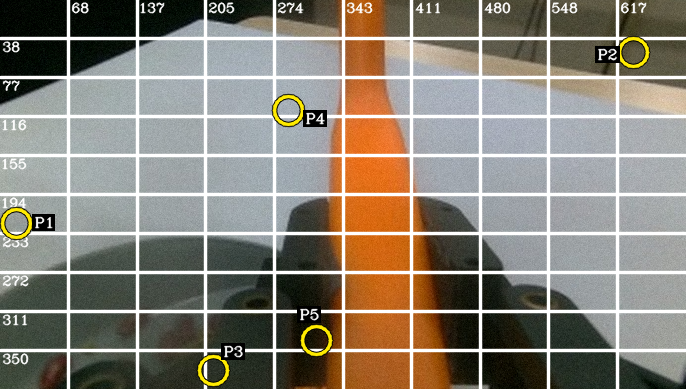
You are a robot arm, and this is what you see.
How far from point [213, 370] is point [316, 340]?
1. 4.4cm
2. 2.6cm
2
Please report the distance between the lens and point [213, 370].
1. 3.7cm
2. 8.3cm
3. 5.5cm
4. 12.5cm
3
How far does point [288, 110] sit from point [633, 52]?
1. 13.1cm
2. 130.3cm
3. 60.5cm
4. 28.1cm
2
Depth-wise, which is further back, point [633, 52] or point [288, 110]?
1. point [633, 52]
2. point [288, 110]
1
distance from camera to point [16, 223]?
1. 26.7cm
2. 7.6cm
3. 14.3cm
1
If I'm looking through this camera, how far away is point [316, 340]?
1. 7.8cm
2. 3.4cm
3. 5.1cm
1
